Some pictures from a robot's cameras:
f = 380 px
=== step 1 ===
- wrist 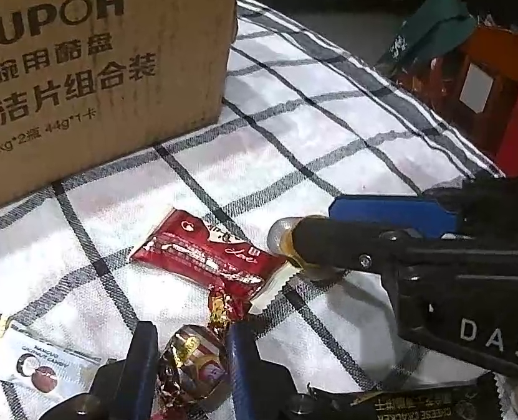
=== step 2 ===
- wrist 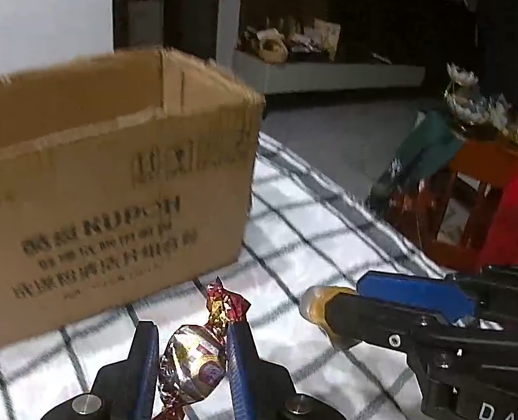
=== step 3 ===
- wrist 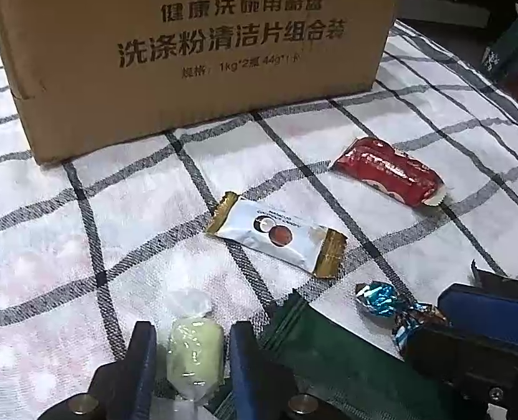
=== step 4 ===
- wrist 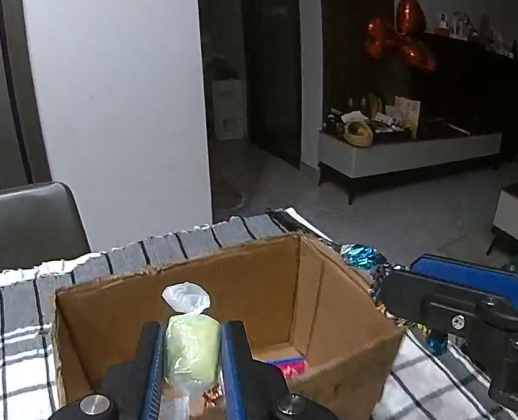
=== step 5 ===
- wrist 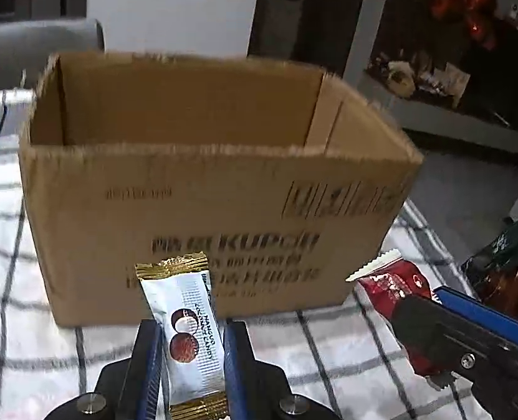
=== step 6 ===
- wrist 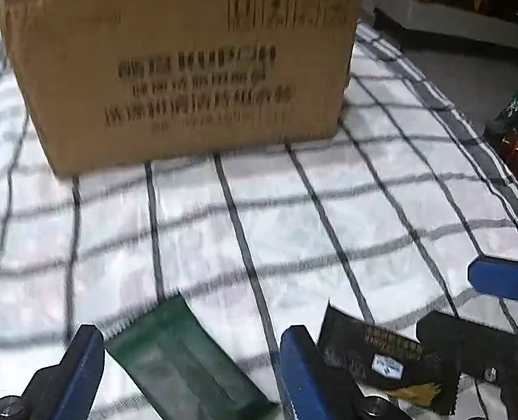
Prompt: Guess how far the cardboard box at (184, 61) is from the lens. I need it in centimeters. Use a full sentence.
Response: In camera coordinates, the cardboard box at (184, 61) has a depth of 22.6 centimetres.

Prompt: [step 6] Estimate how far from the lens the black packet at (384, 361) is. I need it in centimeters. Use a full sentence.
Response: The depth of the black packet at (384, 361) is 18.9 centimetres.

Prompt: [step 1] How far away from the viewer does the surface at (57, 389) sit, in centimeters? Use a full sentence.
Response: The estimated depth of the surface at (57, 389) from the camera is 10.4 centimetres.

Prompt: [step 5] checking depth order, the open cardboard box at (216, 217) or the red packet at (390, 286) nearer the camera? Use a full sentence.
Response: Looking at the open cardboard box at (216, 217) and the red packet at (390, 286), what sits nearer the lens is the red packet.

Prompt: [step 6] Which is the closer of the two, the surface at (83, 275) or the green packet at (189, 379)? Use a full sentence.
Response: Looking at the surface at (83, 275) and the green packet at (189, 379), what sits nearer the lens is the green packet at (189, 379).

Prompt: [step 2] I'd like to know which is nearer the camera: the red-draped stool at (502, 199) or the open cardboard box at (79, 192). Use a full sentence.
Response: Of the red-draped stool at (502, 199) and the open cardboard box at (79, 192), the one in front from the camera's view is the open cardboard box.

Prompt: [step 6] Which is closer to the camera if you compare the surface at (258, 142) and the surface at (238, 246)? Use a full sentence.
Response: Out of the surface at (258, 142) and the surface at (238, 246), closest to the camera is the surface at (238, 246).

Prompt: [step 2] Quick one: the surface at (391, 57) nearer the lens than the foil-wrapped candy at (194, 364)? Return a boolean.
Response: false

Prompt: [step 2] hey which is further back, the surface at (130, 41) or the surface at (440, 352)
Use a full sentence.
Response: Comparing how far the surface at (130, 41) and the surface at (440, 352) are from the camera, the farther is the surface at (130, 41).

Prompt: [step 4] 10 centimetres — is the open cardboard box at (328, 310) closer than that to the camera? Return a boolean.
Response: false

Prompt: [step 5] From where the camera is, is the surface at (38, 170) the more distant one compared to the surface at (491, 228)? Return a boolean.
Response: false

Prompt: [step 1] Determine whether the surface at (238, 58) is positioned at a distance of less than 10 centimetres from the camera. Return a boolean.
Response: false

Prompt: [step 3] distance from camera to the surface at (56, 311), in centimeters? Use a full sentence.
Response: From the lens, the surface at (56, 311) is about 12.6 centimetres away.

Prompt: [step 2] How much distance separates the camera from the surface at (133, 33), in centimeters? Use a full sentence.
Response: Relative to the camera, the surface at (133, 33) sits at a depth of 305.7 centimetres.

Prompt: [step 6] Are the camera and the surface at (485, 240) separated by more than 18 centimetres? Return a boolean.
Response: true

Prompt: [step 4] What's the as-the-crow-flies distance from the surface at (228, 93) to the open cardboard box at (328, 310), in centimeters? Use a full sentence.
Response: The Euclidean distance from the surface at (228, 93) to the open cardboard box at (328, 310) measures 329.9 centimetres.

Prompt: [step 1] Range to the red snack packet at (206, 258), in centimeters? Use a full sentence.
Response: From the lens, the red snack packet at (206, 258) is about 14.3 centimetres away.

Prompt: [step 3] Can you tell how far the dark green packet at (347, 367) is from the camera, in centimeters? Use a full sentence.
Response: The dark green packet at (347, 367) is at a depth of 11.8 centimetres.

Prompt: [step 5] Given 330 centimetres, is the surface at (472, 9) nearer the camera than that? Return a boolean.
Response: true

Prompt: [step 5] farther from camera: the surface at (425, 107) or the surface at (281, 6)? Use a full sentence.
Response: Of the surface at (425, 107) and the surface at (281, 6), the one farther from the camera is the surface at (281, 6).

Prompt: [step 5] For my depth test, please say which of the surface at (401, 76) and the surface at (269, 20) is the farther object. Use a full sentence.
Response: Of the surface at (401, 76) and the surface at (269, 20), the more remote from the camera is the surface at (269, 20).

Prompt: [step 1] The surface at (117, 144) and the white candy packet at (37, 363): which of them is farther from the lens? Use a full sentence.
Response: Between the surface at (117, 144) and the white candy packet at (37, 363), the more distant from the lens is the surface at (117, 144).

